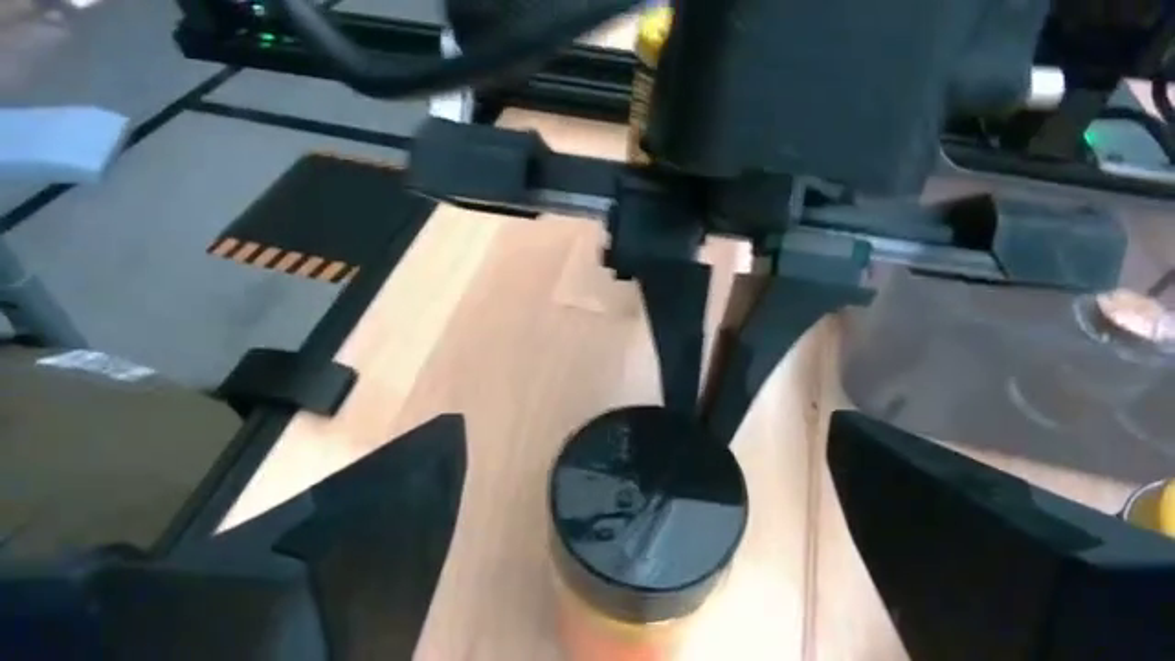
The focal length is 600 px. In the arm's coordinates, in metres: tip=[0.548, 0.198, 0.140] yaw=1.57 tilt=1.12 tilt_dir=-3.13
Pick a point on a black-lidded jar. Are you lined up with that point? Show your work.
Black-lidded jar: pixel (647, 515)
Spot straight below the gripper: (641, 503)
Error right in the picture ≈ 0.001 m
Error up in the picture ≈ -0.002 m
Picture right, in the arm's axes = (cos(yaw), sin(yaw)) = (cos(1.57), sin(1.57)) = (0.001, 1.000)
Picture up, in the arm's axes = (-sin(yaw), cos(yaw)) = (-1.000, 0.001)
Move = error right × picture right + error up × picture up = 0.001 × (0.001, 1.000) + (-0.002) × (-1.000, 0.001) = (0.002, 0.001) m
New position = tip + move = (0.548, 0.198) + (0.002, 0.001) = (0.550, 0.199) m
Length of the move = √(0.002² + 0.001²) = 0.002 m
Lined up (within 0.02 m)? 0.002 < 0.02, so yes
